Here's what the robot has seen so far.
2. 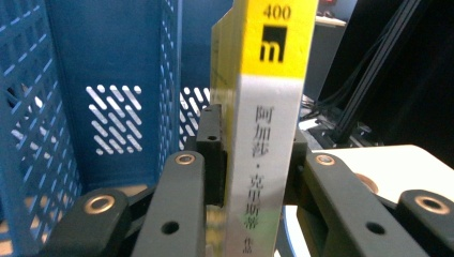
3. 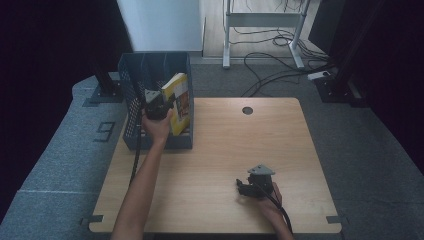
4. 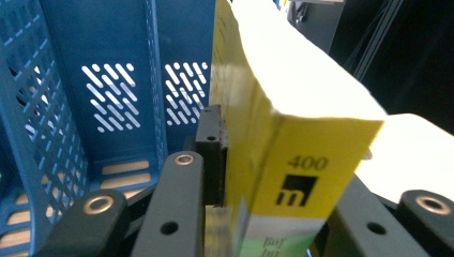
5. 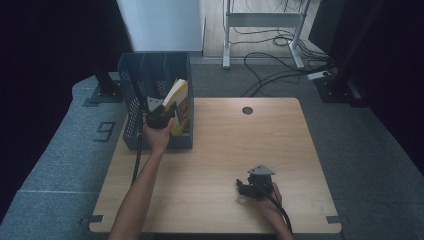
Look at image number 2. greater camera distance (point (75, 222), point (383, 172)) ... point (383, 172)
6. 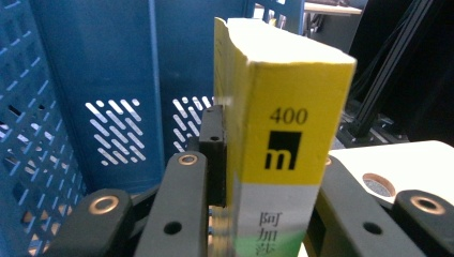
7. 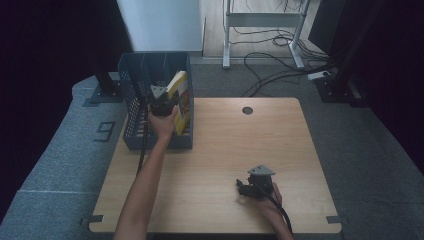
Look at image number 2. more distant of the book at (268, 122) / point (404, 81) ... point (404, 81)
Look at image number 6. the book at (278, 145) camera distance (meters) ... 0.05
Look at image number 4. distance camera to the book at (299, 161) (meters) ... 0.05
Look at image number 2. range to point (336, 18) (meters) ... 1.46
